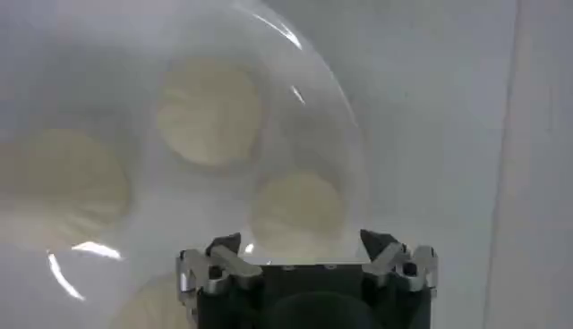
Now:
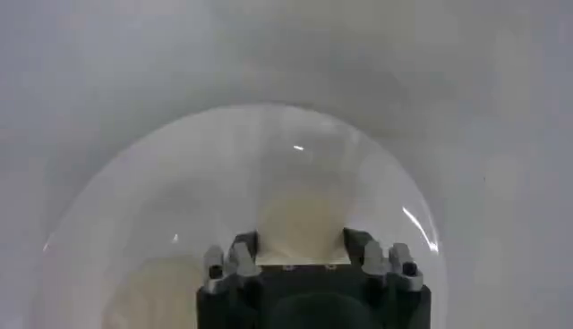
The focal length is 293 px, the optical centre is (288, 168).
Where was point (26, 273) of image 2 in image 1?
out of view
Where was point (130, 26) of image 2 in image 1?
out of view
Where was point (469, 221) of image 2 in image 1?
[389, 127]
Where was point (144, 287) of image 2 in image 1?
[38, 158]
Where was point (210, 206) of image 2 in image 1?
[117, 76]
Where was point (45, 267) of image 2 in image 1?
out of view
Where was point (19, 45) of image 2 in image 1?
out of view
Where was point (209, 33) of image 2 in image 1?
out of view
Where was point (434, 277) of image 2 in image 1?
[352, 171]
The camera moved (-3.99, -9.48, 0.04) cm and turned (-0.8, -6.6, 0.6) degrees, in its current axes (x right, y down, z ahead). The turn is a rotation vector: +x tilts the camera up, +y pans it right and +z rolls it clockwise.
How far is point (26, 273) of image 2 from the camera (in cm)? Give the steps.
Same point in image 1: out of view, so can't triangulate
Depth ~ 20.2 cm
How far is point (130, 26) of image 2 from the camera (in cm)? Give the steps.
Same point in image 1: out of view, so can't triangulate
Depth ~ 20.8 cm
